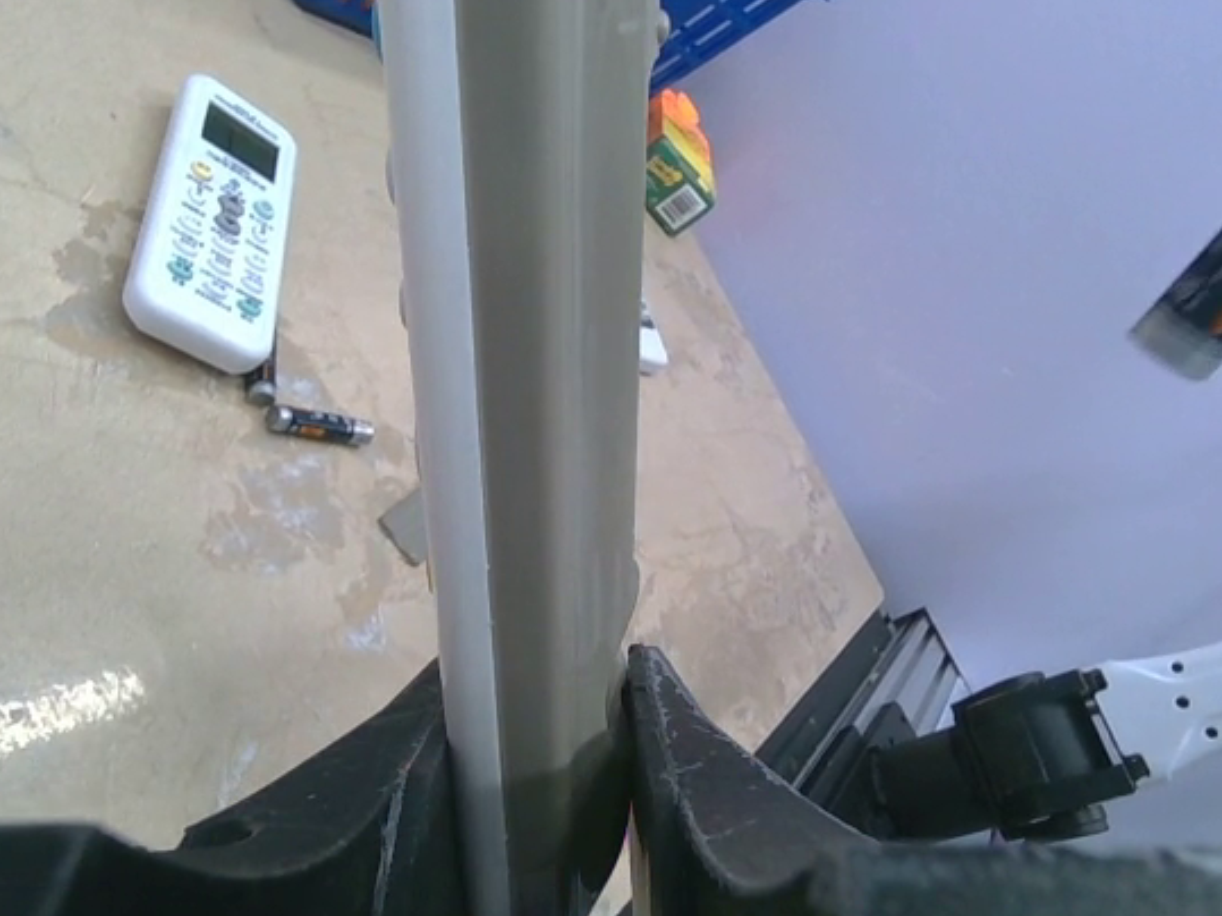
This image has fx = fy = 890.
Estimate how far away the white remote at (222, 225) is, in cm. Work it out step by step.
True size ≈ 4.9 cm
Opposite edges: (149, 205), (284, 243)
Apparent size = √((284 - 149)² + (243 - 205)²) = 140 px
Depth = focal length × true size / apparent size = 890 × 4.9 / 140 = 31.1 cm
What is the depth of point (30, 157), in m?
0.293
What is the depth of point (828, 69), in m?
0.774
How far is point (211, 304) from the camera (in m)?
0.298
